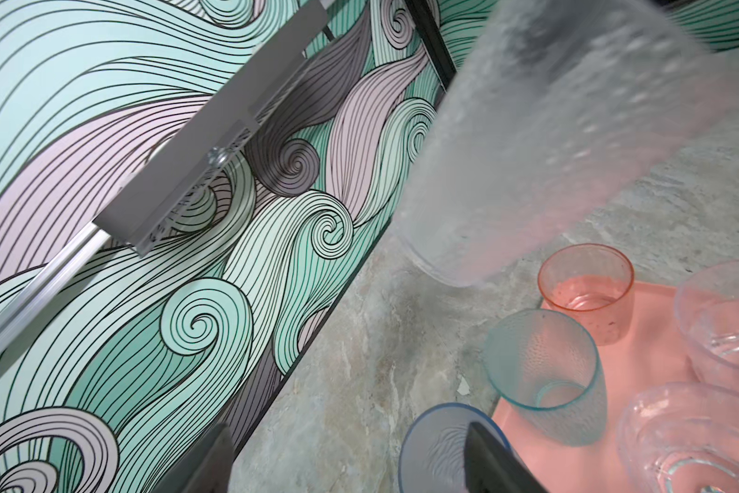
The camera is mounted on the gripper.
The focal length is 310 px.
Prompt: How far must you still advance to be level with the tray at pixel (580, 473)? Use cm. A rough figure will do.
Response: It's 10 cm.

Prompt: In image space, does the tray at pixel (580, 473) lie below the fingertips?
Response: Yes.

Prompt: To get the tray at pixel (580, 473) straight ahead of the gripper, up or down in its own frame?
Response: In the gripper frame, the vertical direction toward the tray at pixel (580, 473) is down.

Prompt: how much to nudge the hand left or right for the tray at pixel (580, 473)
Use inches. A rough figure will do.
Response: Roughly 8 in to the right for the tray at pixel (580, 473).

